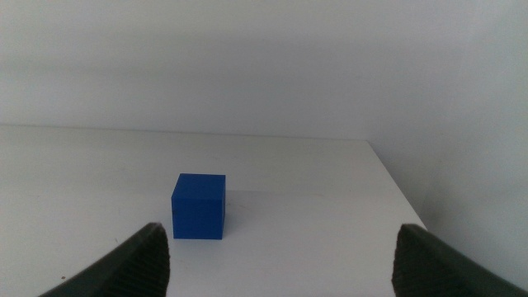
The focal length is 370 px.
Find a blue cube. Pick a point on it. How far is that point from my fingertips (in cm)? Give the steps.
Where the fingertips would meet: pixel (281, 251), depth ≈ 11.9 cm
Blue cube: pixel (199, 195), depth ≈ 37.6 cm
Ahead = object depth - fingertip depth = 37.6 - 11.9 = 25.7 cm
Right of the fingertips ≈ -6.7 cm
Down from the fingertips ≈ 1.3 cm
Total distance = sqrt(ahead^2 + right^2 + down^2) = sqrt(25.7^2 + (-6.7)^2 + 1.3^2) = 26.6 cm
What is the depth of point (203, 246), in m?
0.383
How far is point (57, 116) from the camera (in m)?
0.649
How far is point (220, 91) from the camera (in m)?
0.632
